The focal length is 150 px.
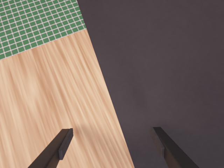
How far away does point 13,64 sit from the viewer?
0.149 metres

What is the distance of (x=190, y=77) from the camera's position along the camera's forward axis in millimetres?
152

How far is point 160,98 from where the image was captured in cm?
14.4

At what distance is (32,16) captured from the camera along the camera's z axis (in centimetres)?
92.5

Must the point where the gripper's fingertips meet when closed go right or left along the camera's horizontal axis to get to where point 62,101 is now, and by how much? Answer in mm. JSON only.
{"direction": "left", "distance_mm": 47}

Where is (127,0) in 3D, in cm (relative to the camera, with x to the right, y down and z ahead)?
(2.0, -10.4, 18.1)

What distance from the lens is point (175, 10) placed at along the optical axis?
17.9 cm

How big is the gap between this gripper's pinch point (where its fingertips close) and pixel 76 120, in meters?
0.036

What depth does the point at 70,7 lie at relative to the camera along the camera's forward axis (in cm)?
95.8

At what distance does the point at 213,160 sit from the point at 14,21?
3.746 feet

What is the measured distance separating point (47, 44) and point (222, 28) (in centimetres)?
20.2

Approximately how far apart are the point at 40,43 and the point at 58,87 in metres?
0.848

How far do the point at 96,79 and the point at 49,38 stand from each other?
0.860 meters

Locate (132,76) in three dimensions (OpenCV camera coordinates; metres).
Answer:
(0.021, -0.008, 0.150)

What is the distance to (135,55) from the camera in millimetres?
158

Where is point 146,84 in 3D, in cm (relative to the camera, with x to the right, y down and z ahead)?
(3.5, 0.0, 14.8)

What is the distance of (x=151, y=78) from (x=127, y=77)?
0.081ft

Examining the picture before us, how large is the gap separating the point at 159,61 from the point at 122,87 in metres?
0.050

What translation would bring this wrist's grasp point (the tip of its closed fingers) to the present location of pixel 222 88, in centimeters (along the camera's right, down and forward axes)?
(11.4, -3.5, 2.9)

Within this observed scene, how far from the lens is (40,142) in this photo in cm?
12.8

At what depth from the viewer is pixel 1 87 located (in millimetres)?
142
